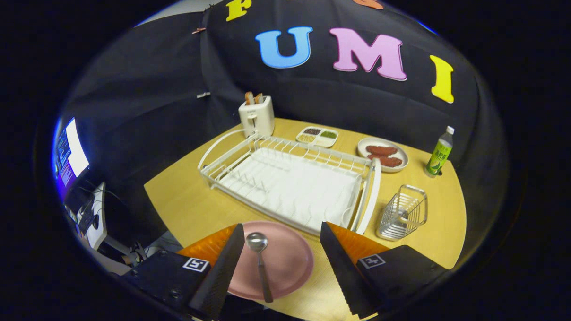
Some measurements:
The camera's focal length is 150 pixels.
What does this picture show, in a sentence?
It shows my gripper over a wooden table set with kitchen items, in front of a dark backdrop with colourful letters.
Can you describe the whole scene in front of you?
I'm looking through a wide, rounded view at a light wooden table with kitchen items on it, and my two gripper fingers reach in from the bottom. The table holds tableware, a white wire rack and some food-like items. Behind it hangs a dark backdrop with big colourful letters, and there's a bright screen off to the left.
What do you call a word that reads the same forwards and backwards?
A word that reads the same both ways is called a palindrome.
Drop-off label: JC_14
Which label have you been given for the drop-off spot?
The drop-off label I've been given is JC_14.
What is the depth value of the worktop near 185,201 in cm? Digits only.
37.1
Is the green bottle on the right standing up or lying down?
The green bottle is standing upright.
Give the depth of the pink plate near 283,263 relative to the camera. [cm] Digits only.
21.9
